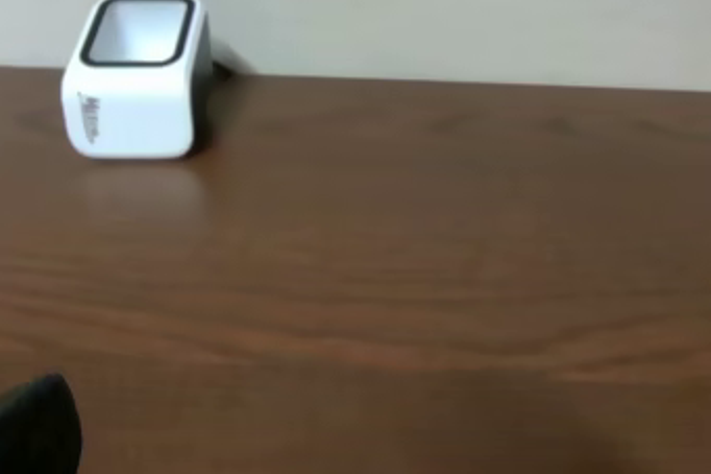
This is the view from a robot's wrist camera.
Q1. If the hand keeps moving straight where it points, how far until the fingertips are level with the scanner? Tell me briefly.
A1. 36.9 cm.

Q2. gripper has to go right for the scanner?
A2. no

